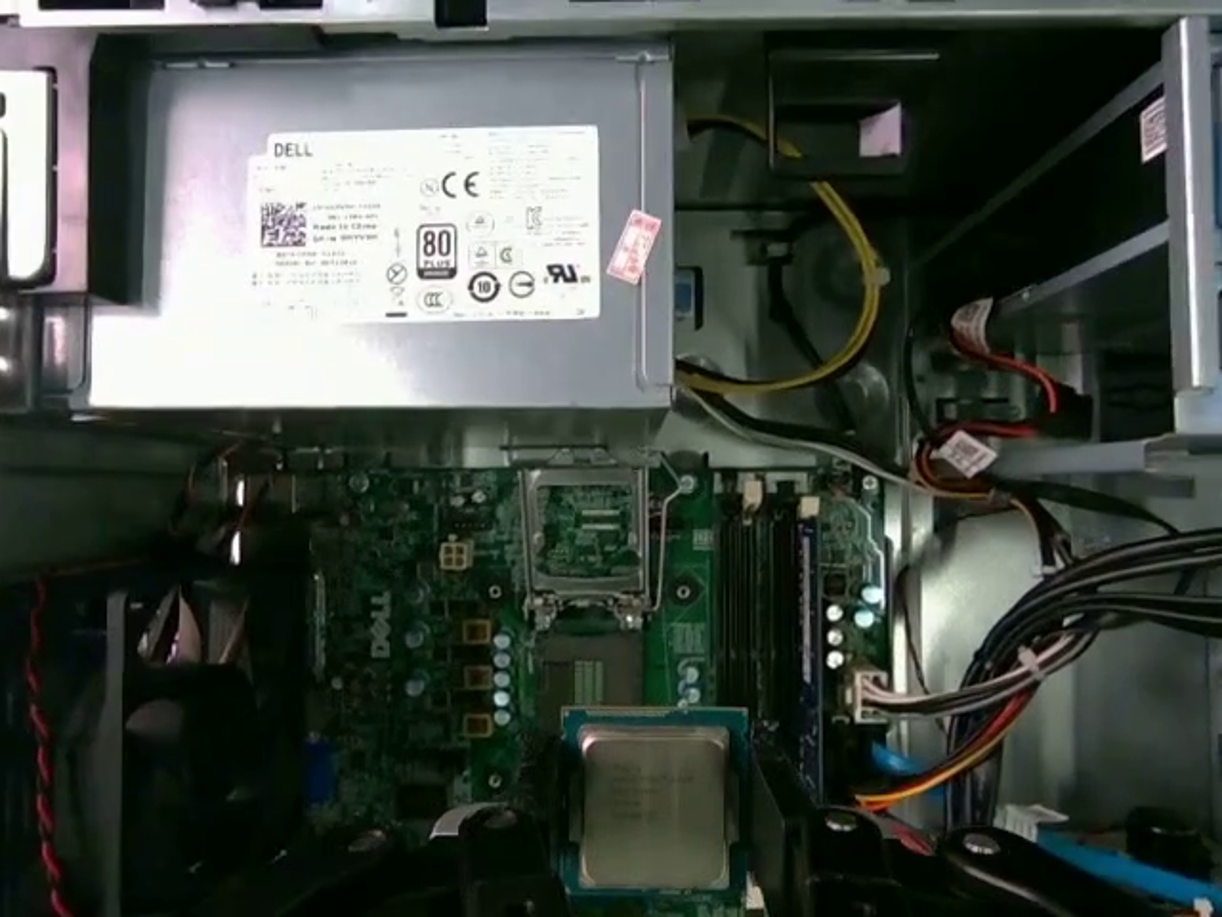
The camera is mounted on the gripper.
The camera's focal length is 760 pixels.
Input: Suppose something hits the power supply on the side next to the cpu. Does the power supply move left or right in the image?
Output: left
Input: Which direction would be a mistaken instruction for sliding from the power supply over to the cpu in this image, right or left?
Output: left
